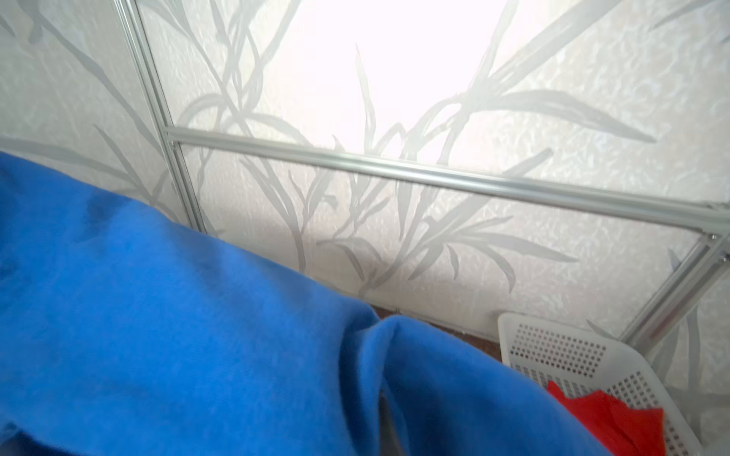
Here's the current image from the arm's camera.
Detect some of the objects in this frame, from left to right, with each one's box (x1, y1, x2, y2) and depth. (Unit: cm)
white plastic basket: [498, 313, 702, 456], 56.0 cm
red cloth: [548, 382, 665, 456], 46.1 cm

